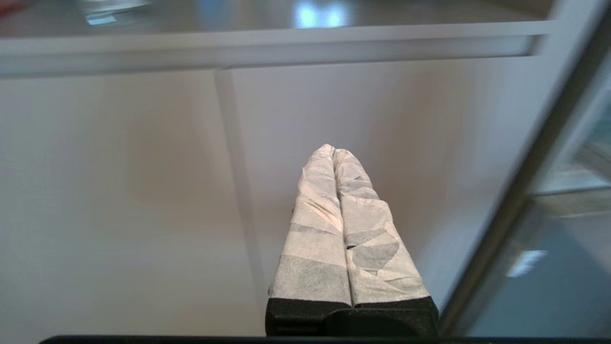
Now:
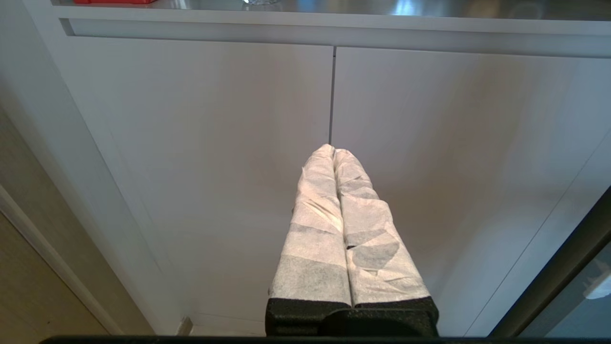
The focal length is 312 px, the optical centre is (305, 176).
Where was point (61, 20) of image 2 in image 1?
out of view
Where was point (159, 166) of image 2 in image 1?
[22, 238]
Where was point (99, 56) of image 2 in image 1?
out of view
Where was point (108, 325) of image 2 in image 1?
out of view
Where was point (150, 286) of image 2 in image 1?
out of view
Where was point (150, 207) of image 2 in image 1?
[26, 286]
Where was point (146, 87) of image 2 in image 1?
out of view
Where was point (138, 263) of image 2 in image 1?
out of view
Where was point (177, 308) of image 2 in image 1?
out of view
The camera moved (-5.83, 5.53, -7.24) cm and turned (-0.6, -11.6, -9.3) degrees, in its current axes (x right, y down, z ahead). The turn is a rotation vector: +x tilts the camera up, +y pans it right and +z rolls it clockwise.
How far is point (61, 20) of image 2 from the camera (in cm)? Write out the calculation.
Match in image 1: out of view, so can't triangulate
Estimated depth ≈ 53.8 cm
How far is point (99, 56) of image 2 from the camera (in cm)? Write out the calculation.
Match in image 1: out of view, so can't triangulate
Estimated depth ≈ 56.9 cm
